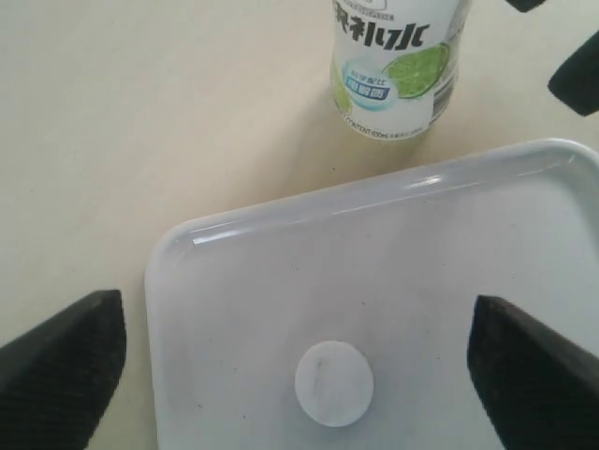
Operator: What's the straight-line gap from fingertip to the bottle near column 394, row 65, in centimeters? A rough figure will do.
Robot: Approximately 12cm.
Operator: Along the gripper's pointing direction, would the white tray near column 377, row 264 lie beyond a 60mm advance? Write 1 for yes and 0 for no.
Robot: 1
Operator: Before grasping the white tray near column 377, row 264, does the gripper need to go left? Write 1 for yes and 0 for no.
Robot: 0
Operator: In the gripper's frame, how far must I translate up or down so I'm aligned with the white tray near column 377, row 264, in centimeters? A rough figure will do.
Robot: Down 5cm.
